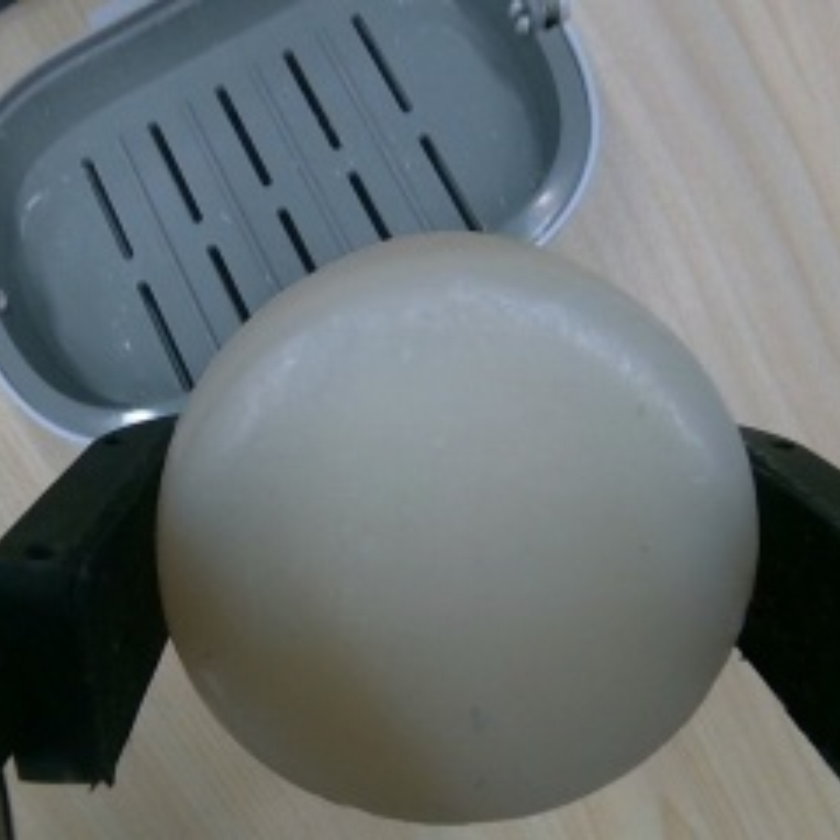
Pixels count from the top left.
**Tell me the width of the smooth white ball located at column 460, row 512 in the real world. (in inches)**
about 2.5 in

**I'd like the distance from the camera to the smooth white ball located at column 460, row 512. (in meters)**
about 0.075 m

